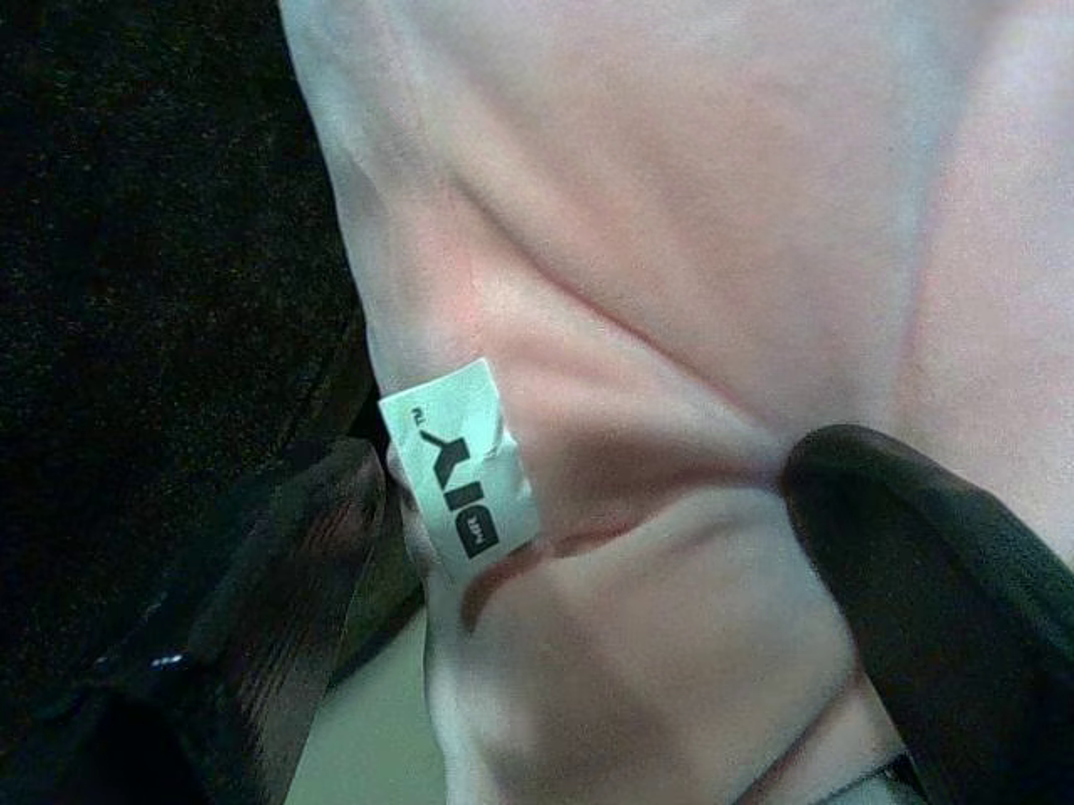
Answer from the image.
Q: The small white tag width in centimeters?
A: 1.6cm
Q: What would the small white tag measure tip to tip in centimeters?
A: 2.8cm
